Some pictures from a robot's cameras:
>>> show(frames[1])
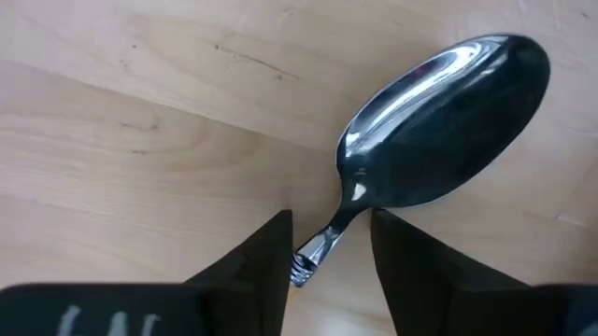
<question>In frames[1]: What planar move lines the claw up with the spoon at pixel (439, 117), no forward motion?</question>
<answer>2.9 centimeters to the right; 4.0 centimeters up</answer>
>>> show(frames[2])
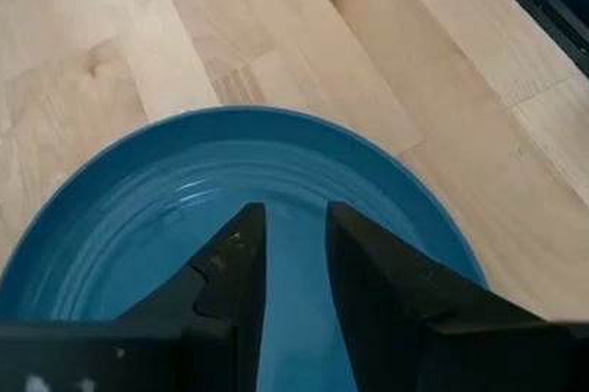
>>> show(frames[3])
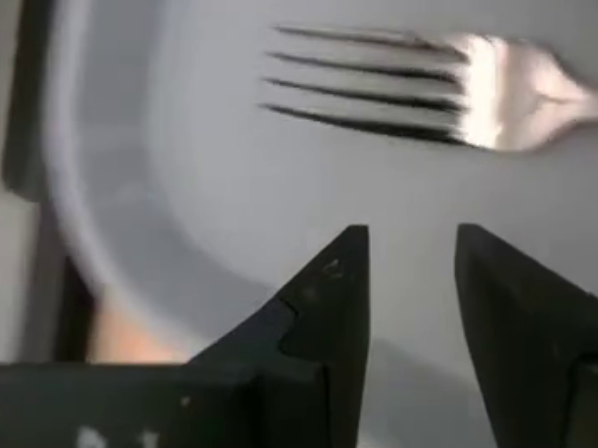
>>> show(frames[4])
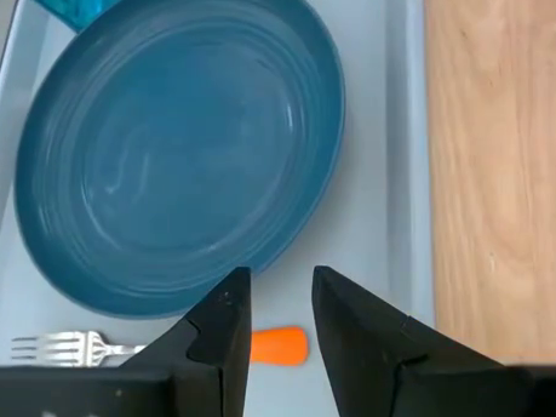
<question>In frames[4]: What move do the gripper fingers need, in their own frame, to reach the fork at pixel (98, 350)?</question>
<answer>11.1 centimeters to the left; 11.6 centimeters down; 12.2 centimeters forward</answer>
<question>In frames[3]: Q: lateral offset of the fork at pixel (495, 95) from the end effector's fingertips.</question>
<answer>1.9 centimeters to the right</answer>
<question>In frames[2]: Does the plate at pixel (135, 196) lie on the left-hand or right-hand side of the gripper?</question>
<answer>left</answer>
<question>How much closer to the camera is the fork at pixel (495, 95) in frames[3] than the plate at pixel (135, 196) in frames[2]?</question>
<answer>15.3 centimeters</answer>
